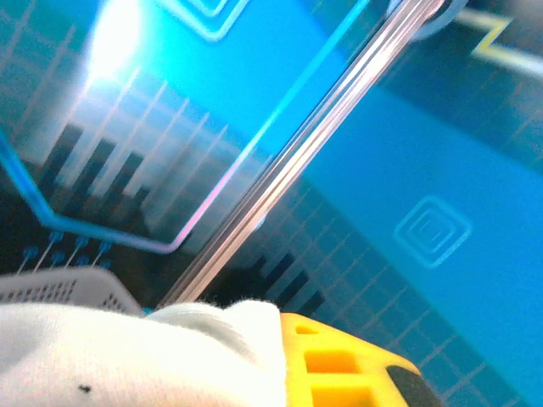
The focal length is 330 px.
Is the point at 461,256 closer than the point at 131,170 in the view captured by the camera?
Yes

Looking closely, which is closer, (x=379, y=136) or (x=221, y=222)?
(x=379, y=136)

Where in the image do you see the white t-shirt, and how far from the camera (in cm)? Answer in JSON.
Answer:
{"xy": [127, 356], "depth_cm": 4.5}

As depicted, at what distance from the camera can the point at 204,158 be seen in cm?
52.5

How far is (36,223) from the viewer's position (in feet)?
1.505

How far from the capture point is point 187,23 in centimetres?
39.9

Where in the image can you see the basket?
[51,287]

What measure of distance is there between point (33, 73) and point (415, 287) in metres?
0.510

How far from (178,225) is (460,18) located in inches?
21.48

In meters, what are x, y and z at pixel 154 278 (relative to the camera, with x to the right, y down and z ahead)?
(-0.225, 0.137, 0.633)

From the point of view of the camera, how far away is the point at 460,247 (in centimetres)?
39.8

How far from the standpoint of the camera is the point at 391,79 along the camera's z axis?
0.522 meters

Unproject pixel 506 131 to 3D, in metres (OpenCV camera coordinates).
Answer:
(0.285, -0.092, 0.400)

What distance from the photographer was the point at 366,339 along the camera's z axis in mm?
440

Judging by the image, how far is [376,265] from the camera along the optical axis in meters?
0.459

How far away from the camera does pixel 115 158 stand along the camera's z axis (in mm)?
458

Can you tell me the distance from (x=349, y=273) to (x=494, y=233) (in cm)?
18.8

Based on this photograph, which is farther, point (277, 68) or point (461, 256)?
point (277, 68)

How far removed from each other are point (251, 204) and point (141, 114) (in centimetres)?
24.5
